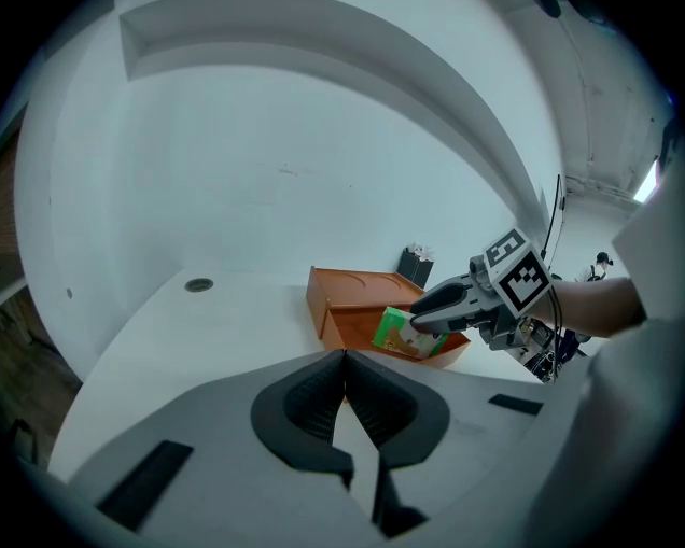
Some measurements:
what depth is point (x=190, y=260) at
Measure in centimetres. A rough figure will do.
34 centimetres
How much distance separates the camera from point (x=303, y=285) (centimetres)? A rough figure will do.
44 centimetres
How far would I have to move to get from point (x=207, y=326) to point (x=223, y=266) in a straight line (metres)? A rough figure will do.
0.20 metres
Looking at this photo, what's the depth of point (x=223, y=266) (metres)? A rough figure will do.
0.38 metres
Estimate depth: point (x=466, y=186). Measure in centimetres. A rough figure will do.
54 centimetres
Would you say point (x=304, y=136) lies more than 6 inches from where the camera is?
Yes
